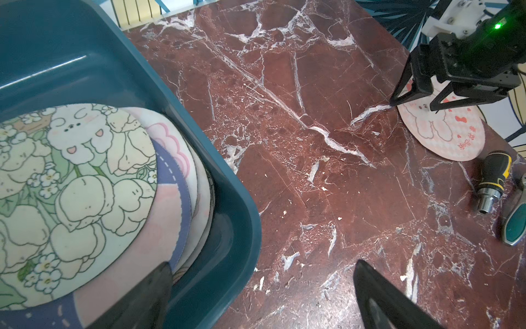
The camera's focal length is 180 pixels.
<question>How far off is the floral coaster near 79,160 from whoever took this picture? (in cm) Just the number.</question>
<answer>18.1</answer>
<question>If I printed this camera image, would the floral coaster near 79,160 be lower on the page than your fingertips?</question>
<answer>no</answer>
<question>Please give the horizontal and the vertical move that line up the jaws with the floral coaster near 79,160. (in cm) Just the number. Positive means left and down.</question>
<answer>18.0, -0.9</answer>
